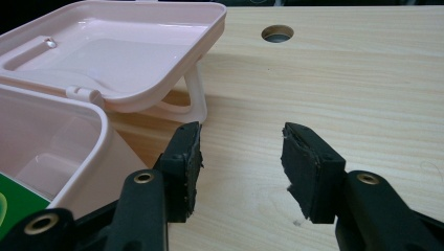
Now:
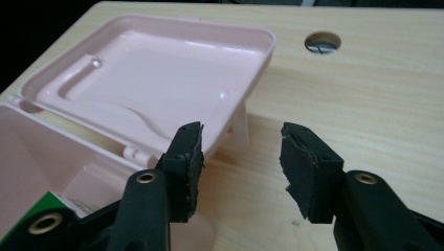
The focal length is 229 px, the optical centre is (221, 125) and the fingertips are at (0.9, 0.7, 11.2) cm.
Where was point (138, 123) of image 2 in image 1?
[90, 85]
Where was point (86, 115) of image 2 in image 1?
[34, 81]
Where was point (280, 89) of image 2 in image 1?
[239, 72]
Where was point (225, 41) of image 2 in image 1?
[181, 19]
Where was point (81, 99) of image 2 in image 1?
[30, 70]
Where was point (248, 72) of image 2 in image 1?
[197, 35]
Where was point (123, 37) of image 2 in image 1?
[82, 23]
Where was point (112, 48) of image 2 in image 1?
[70, 32]
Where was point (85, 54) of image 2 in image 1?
[39, 35]
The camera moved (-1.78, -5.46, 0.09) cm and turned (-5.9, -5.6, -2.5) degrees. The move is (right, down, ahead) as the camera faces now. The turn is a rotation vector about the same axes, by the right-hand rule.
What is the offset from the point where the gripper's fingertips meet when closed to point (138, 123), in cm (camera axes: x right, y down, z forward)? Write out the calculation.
Match in image 1: (90, 85)
Lens distortion: small
With the camera's turn undone = (90, 85) rotated by (5.9, 5.6, 2.5) degrees = (118, 58)
Disparity in y = 58 - 123 = -65 px
Pixels from centre = 58 - 125 = -67 px
Depth = (focal length · move down - pixels from centre · move ahead) / disparity = (229 · (-5.46) - (-67) · 0.09) / (-65) = (-1250.34 - (-6.03)) / (-65) = -1244.31 / (-65) = 19.1 cm
Right of the camera = (x - centre x) · depth / focal length = (138 - 221) · 19.1 / 229 = -6.9 cm
Down from the camera = (y - centre y) · depth / focal length = (123 - 125) · 19.1 / 229 = -0.2 cm
Offset = (right, down, depth) - fingertips = (-6.9, -0.2, 19.1) - (0.9, 0.7, 11.2) = (-7.8, -0.9, 7.9) cm
Between the fingers? no
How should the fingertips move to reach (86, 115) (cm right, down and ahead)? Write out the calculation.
Match in image 1: (34, 81)
Lens distortion: small
With the camera's turn undone = (34, 81) rotated by (5.9, 5.6, 2.5) degrees = (67, 53)
Disparity in y = 53 - 115 = -62 px
Pixels from centre = 53 - 125 = -72 px
Depth = (focal length · move down - pixels from centre · move ahead) / disparity = (229 · (-5.46) - (-72) · 0.09) / (-62) = (-1250.34 - (-6.48)) / (-62) = -1243.86 / (-62) = 20.1 cm
Right of the camera = (x - centre x) · depth / focal length = (86 - 221) · 20.1 / 229 = -11.8 cm
Down from the camera = (y - centre y) · depth / focal length = (115 - 125) · 20.1 / 229 = -0.9 cm
Offset = (right, down, depth) - fingertips = (-11.8, -0.9, 20.1) - (0.9, 0.7, 11.2) = (-12.7, -1.6, 8.9) cm
Between the fingers? no
